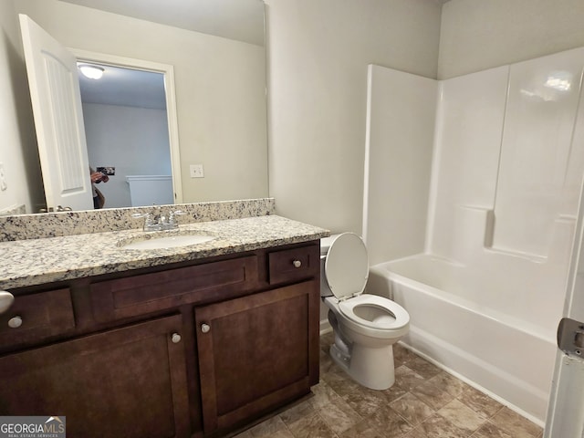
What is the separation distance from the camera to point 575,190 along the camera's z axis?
5.87 feet

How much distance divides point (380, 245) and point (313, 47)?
1.48m

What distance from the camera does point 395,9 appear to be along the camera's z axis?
2.15 m

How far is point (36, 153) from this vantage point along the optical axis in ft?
4.23

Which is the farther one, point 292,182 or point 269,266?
point 292,182

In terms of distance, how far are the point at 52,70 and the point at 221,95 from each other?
0.75 metres

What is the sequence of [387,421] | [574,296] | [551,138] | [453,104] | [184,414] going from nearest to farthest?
[574,296] → [184,414] → [387,421] → [551,138] → [453,104]

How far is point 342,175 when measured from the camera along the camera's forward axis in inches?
83.2

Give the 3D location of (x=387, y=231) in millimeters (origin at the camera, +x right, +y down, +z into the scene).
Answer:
(763, 99, 2379)

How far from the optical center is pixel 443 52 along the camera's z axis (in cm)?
244

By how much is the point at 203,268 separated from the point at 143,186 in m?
0.67

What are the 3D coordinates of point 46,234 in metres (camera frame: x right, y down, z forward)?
(-1.08, 0.07, 1.30)

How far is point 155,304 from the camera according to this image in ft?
3.48

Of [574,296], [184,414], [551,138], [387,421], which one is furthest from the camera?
[551,138]

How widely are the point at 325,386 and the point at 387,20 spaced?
2457mm

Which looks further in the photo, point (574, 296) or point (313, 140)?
point (313, 140)

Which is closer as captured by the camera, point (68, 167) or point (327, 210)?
point (68, 167)

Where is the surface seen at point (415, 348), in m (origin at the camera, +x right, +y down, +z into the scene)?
(0.83, 0.86, 1.99)

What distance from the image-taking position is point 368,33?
2.05 m

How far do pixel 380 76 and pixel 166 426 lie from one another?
7.64 feet

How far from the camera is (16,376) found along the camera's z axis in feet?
2.90

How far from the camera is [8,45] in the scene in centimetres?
119

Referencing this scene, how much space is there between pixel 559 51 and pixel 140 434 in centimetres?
296
